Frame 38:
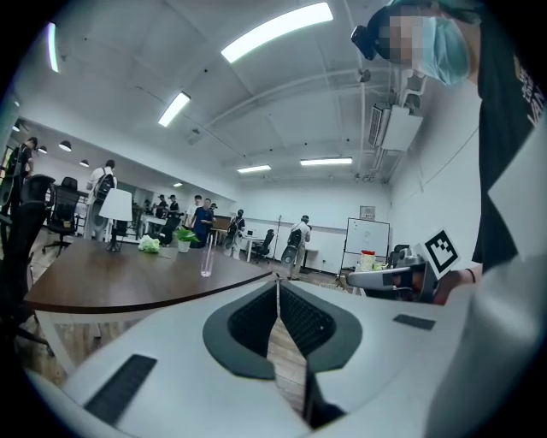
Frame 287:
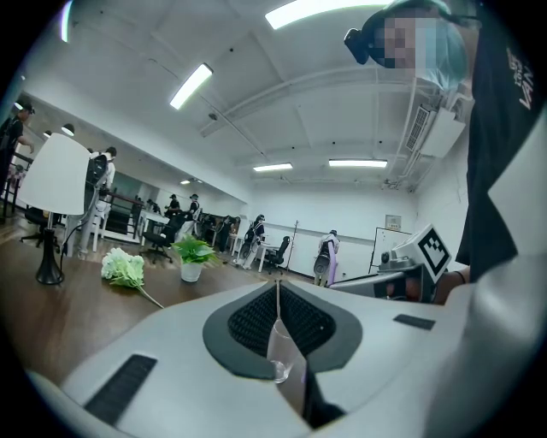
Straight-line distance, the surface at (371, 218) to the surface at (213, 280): 3.92 metres.
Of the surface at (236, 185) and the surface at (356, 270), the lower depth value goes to the surface at (356, 270).
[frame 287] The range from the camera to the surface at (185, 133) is 2.81 metres.
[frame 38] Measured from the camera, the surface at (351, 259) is 3.42 metres away.
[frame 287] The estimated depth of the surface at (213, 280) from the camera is 0.59 metres.
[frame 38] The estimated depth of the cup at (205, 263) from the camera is 0.63 metres.
